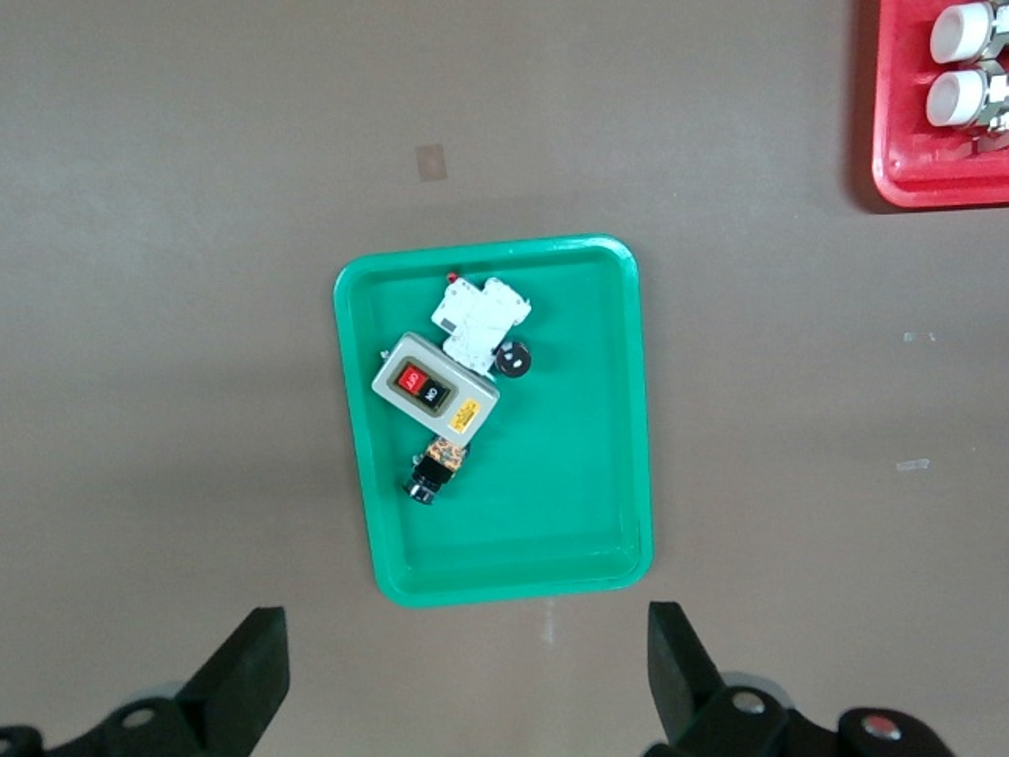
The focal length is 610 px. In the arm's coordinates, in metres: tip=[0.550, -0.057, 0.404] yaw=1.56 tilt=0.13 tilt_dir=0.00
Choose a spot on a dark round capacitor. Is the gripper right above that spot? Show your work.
Dark round capacitor: pixel (513, 358)
Spot straight below the gripper: (496, 367)
Gap right in the image ≈ 0.015 m
Gap up in the image ≈ 0.007 m
Image right, in the arm's axes = (cos(yaw), sin(yaw)) = (cos(1.56), sin(1.56)) = (0.011, 1.000)
Image up, in the arm's axes = (-sin(yaw), cos(yaw)) = (-1.000, 0.011)
Move = gap right × image right + gap up × image up = 0.015 × (0.011, 1.000) + 0.007 × (-1.000, 0.011) = (-0.007, 0.015) m
New position = tip + move = (0.550, -0.057) + (-0.007, 0.015) = (0.543, -0.042) m
Length of the move = √((-0.007)² + 0.015²) = 0.017 m
Lined up (within 0.02 m)? 0.017 < 0.02, so yes
